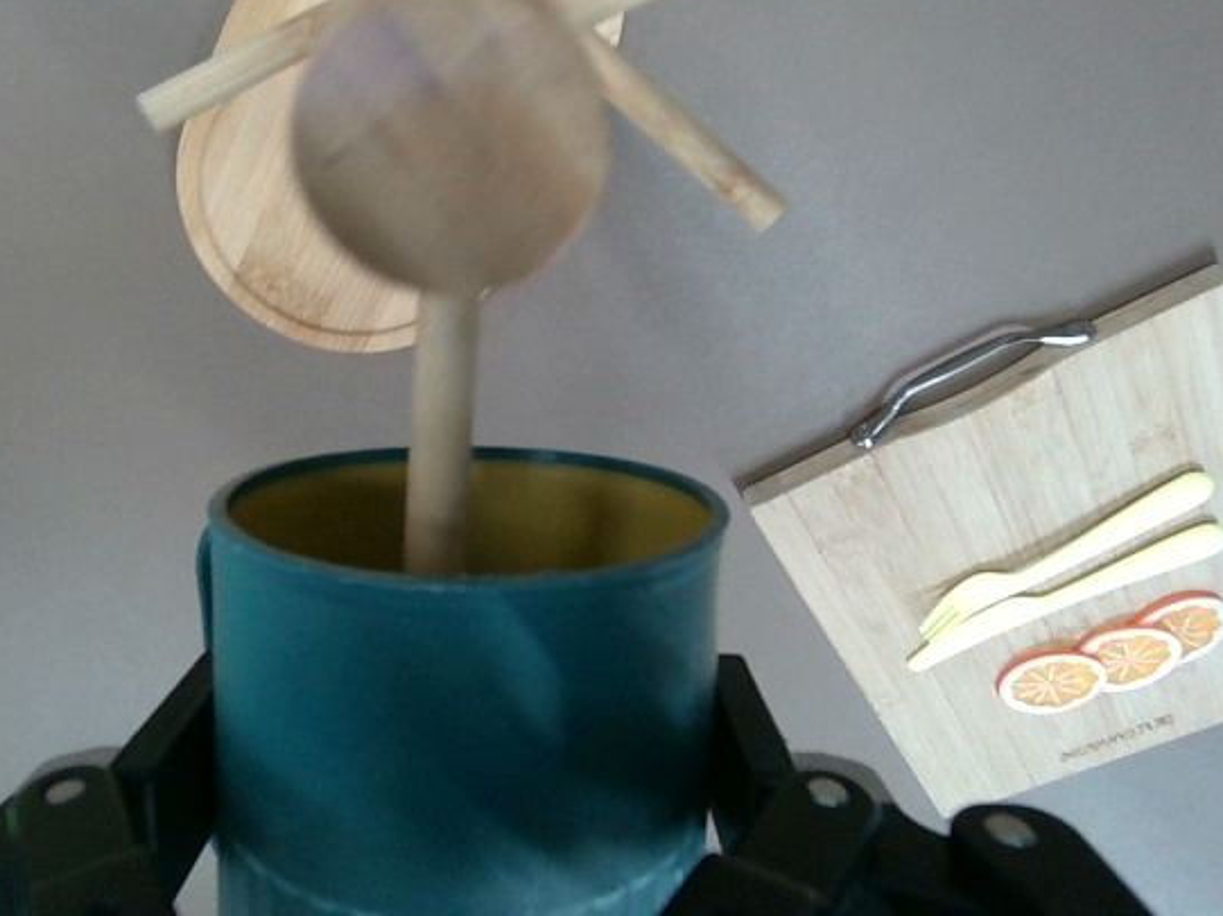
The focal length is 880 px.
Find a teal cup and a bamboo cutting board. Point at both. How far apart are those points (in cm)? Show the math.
Teal cup: at (482, 740), depth ≈ 10.1 cm
Bamboo cutting board: at (989, 476), depth ≈ 43.4 cm
Offset across the image ≈ 23.5 cm
Depth offset = 43.4 − 10.1 = 33.3 cm
Distance = √(offset across the image² + depth offset²) = √(23.5² + 33.3²) = 40.8 cm
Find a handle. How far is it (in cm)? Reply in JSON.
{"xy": [1074, 333], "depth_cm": 39.9}
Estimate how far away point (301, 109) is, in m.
0.065
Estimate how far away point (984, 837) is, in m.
0.099
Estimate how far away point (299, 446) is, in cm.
42.9
